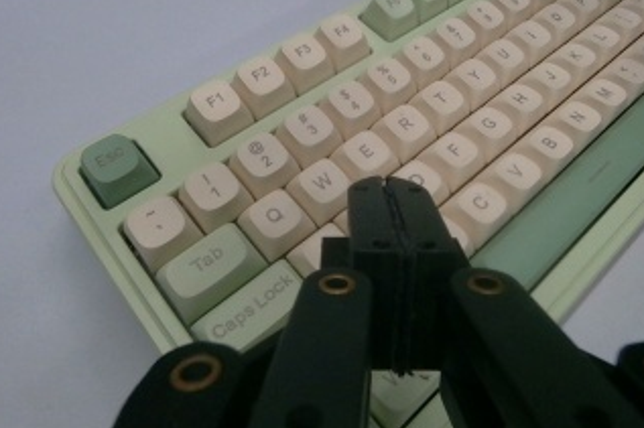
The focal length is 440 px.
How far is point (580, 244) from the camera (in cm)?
13.9
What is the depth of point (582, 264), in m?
0.14
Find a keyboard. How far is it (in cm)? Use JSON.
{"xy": [533, 80], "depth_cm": 17.0}
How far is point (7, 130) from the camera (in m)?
0.19
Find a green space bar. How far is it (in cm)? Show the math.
Location: (525, 250)
Edge pixels: (567, 169), (604, 206)
Span in the image = √((604 - 567)² + (206 - 169)²) = 52 px
Real span ≈ 1.7 cm
Depth = focal length × real span / span in the image = 440 × 1.7 / 52 = 14.4 cm
